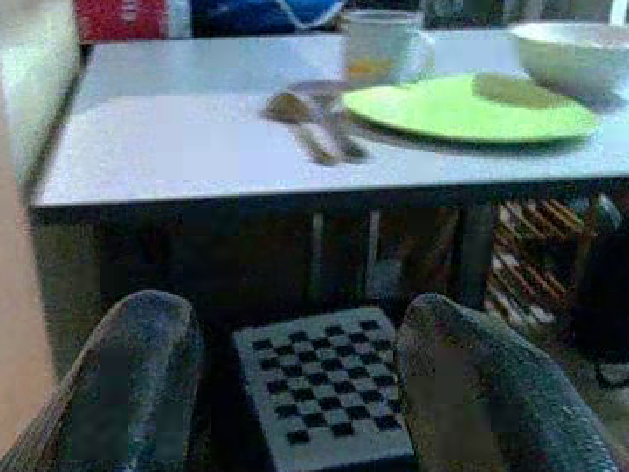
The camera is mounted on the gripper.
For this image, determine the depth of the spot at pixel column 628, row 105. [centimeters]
I'd estimate 77.4 centimeters.
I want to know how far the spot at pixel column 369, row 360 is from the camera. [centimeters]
That's 111.8 centimeters.
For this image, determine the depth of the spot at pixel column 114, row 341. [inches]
About 3.1 inches from the camera.
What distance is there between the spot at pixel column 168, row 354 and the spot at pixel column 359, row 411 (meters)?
My estimate is 0.959 meters.
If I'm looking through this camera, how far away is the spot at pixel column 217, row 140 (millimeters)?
The spot at pixel column 217, row 140 sits about 644 millimeters away.
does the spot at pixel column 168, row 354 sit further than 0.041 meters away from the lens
Yes.
